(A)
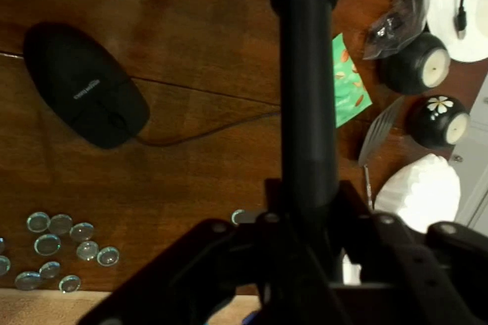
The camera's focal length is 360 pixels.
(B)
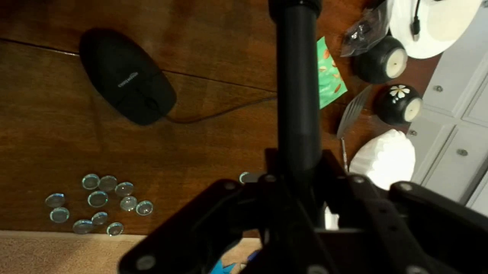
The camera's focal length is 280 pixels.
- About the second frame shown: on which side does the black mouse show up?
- Left.
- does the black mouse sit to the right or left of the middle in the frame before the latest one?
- Left.
